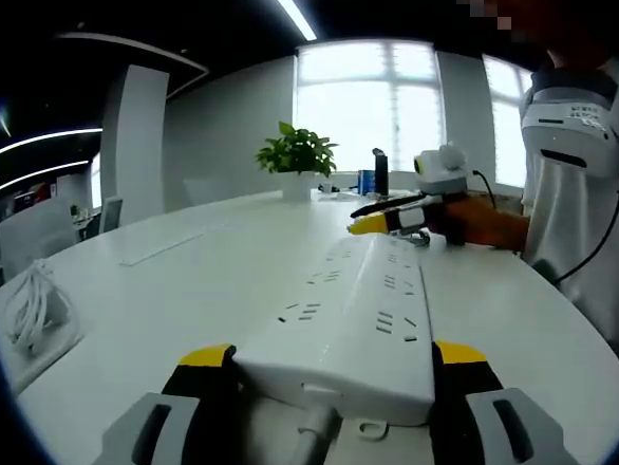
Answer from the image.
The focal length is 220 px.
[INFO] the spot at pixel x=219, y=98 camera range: 8 feet.
